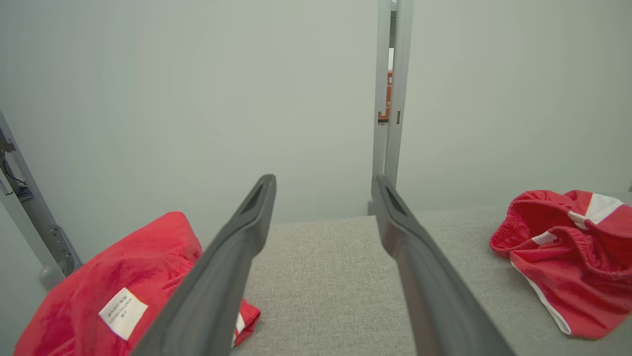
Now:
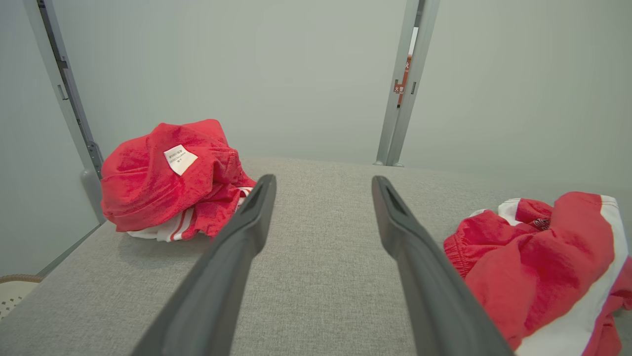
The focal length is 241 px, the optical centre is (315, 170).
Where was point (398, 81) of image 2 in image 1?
[381, 113]
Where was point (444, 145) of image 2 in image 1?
[439, 167]
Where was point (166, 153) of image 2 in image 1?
[101, 312]
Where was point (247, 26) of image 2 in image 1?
[209, 78]
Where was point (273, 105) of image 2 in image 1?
[250, 155]
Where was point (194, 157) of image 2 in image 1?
[143, 307]
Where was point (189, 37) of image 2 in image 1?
[146, 98]
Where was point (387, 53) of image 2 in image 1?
[364, 83]
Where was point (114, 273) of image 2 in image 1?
out of view
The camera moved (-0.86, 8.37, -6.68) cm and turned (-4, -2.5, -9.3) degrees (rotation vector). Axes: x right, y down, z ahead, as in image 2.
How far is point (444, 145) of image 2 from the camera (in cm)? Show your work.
Match in image 1: (439, 167)
Lens distortion: small
Without the rotation = (439, 167) rotated by (4, 2.5, 9.3) degrees = (453, 171)
Parallax in y = 171 − 145 = 26 px
Pixels from centre = 171 − 170 = 1 px
Depth = (focal length × move down − pixels from centre × move ahead) ÷ parallax = (241 × 8.37 − 1 × (-6.68)) ÷ 26 = (2017.17 − (-6.68)) ÷ 26 = 2023.85 ÷ 26 = 77.8 cm
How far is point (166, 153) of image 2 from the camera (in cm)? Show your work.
Match in image 1: (101, 312)
Lens distortion: too large to triangulate
Depth by eye ≈ 24.7 cm
